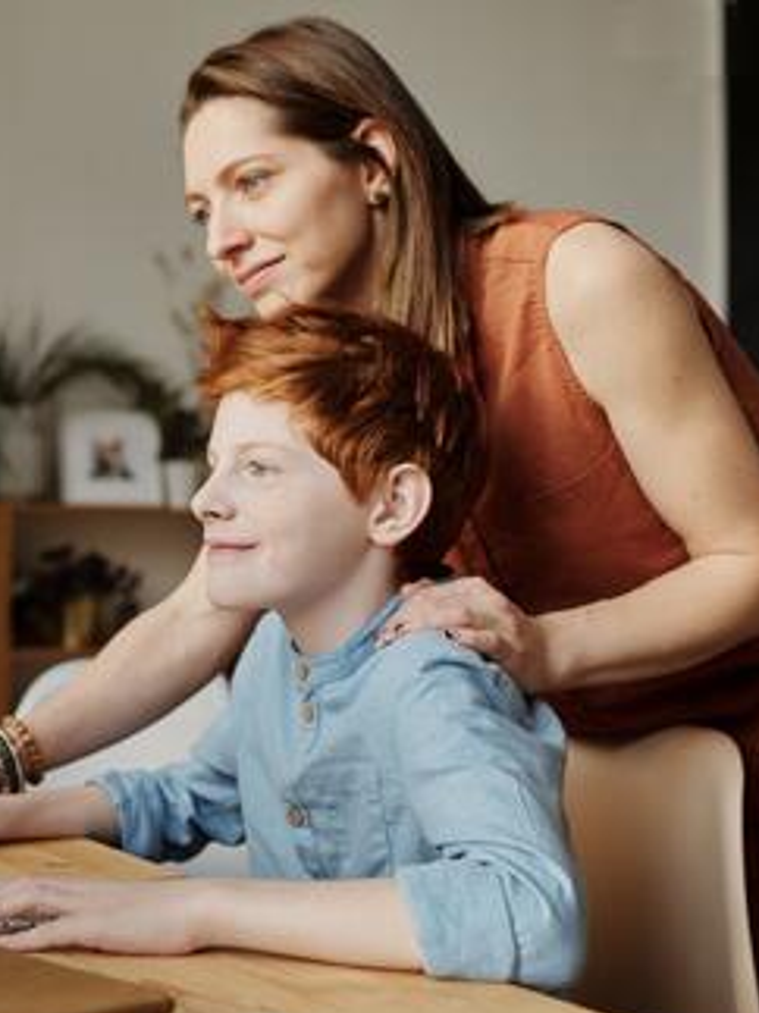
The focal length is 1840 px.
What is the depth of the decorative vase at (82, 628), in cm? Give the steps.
Edges: (80, 595), (78, 654)
True size: about 16.6 cm
Apparent size = sqrt((80 - 78)^2 + (654 - 595)^2) = 59 px
Distance from the camera = focal length * true size / apparent size = 1840 * 16.6 / 59 = 517.7 cm
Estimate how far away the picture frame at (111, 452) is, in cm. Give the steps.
Edges: (57, 459), (161, 459)
True size: about 29.5 cm
Apparent size = 161 - 57 = 104 px
Distance from the camera = focal length * true size / apparent size = 1840 * 29.5 / 104 = 521.9 cm
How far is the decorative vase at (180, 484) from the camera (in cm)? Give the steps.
Edges: (181, 458), (181, 510)
True size: about 15.0 cm
Apparent size = 510 - 458 = 52 px
Distance from the camera = focal length * true size / apparent size = 1840 * 15.0 / 52 = 530.8 cm
